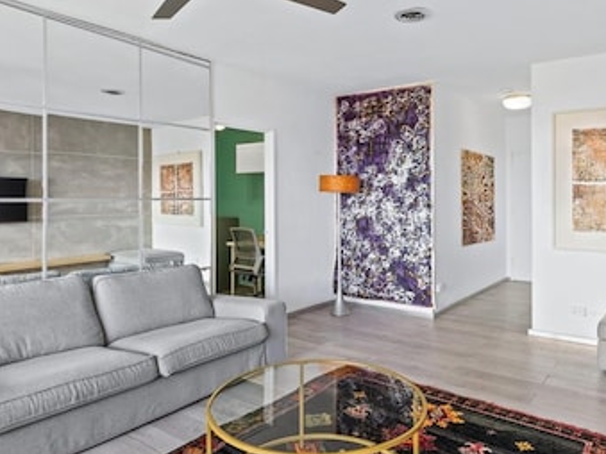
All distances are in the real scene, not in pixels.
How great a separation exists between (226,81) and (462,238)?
3.37m

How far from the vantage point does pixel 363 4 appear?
312 cm

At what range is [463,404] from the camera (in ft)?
10.1

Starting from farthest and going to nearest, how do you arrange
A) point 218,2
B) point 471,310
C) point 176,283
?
1. point 471,310
2. point 176,283
3. point 218,2

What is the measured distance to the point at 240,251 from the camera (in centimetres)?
655

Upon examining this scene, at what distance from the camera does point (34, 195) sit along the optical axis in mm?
3585

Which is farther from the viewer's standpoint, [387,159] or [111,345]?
[387,159]

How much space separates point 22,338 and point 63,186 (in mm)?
1202

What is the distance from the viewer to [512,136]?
753 centimetres

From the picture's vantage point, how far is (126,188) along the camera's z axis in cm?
401

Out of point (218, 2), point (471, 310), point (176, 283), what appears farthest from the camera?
point (471, 310)

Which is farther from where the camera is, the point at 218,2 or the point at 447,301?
the point at 447,301

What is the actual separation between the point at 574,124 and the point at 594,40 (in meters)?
0.75

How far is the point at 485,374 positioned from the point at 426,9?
2.65m

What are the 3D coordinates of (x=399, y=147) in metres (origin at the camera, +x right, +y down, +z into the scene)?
(1.13, -0.92, 5.52)

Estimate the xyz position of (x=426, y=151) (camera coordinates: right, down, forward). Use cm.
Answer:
(140, -85, 533)

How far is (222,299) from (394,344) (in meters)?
1.63

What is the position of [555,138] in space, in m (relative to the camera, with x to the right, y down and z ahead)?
(2.30, -0.81, 4.24)

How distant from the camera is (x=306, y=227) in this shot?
5.69 m

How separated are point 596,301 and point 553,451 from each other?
2.17 meters

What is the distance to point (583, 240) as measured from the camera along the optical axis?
13.7 feet

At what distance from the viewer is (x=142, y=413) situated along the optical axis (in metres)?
2.93

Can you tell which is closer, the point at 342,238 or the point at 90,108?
the point at 90,108
